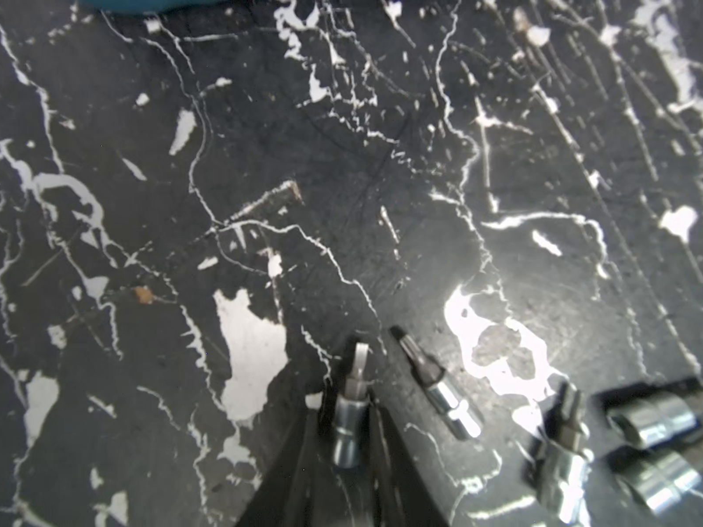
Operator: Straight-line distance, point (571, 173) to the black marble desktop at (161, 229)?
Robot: 13.7 cm
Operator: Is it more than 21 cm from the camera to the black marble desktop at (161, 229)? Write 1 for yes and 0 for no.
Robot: 0
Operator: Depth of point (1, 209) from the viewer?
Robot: 9.8 cm
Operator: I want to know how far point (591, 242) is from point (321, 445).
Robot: 10.8 cm
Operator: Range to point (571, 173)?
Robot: 9.8 cm
